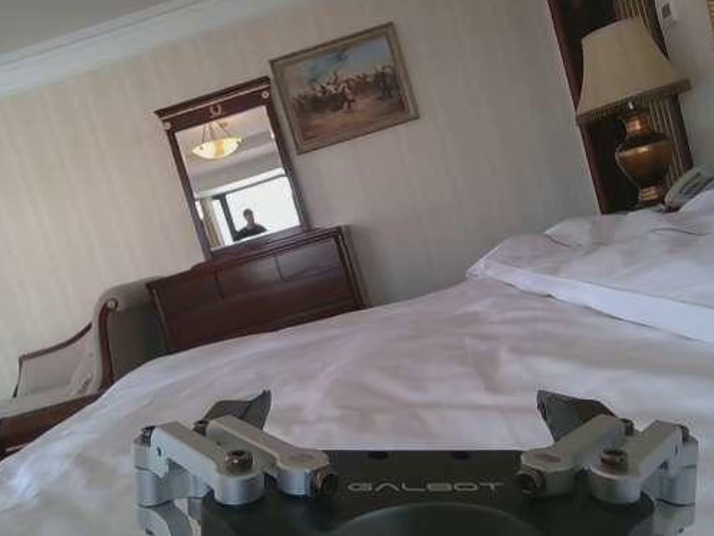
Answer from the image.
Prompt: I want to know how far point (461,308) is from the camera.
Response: It's about 1.18 metres away.

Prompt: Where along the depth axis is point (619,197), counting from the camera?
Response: The camera is 3.29 metres from point (619,197).

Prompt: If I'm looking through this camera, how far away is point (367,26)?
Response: It's roughly 3.44 metres from the lens.

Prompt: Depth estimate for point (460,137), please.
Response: Point (460,137) sits about 3.47 metres away.

